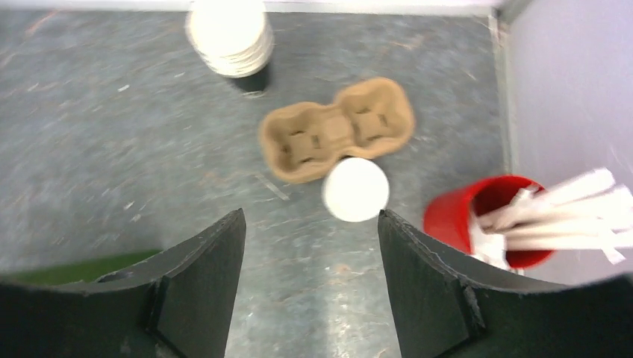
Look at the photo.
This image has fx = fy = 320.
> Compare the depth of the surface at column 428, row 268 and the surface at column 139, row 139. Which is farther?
surface at column 139, row 139
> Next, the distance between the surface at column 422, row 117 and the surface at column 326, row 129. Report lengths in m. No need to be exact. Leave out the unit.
0.18
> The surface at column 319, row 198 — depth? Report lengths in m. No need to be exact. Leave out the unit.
0.51
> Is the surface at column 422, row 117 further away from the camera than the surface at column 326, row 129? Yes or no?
Yes.
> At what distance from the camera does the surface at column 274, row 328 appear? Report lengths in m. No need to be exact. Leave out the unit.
0.48
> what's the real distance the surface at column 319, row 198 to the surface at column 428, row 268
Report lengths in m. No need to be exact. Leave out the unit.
0.43
